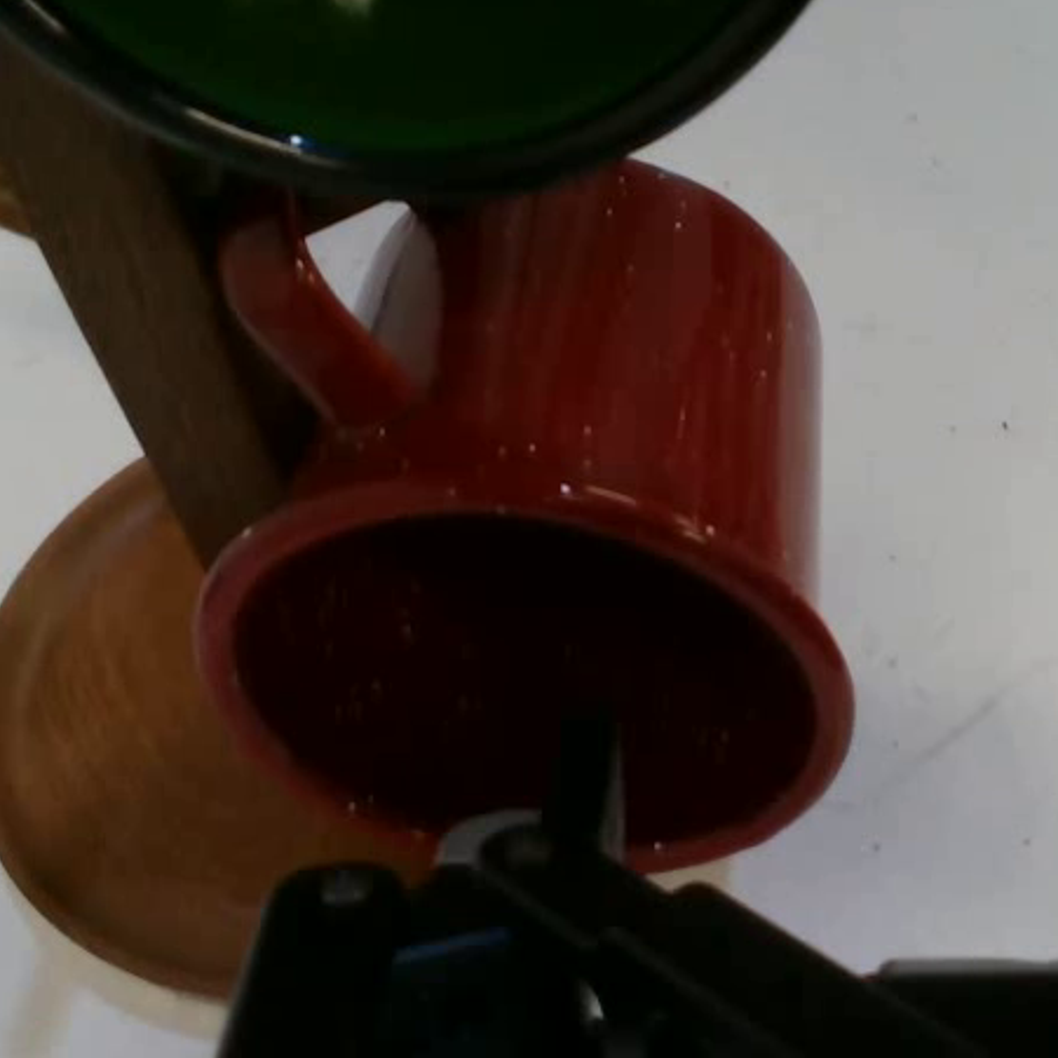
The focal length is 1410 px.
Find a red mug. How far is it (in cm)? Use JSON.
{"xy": [550, 507], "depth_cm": 18.3}
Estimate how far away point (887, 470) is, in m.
0.345
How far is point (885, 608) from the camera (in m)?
0.321
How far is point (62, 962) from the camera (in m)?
0.281
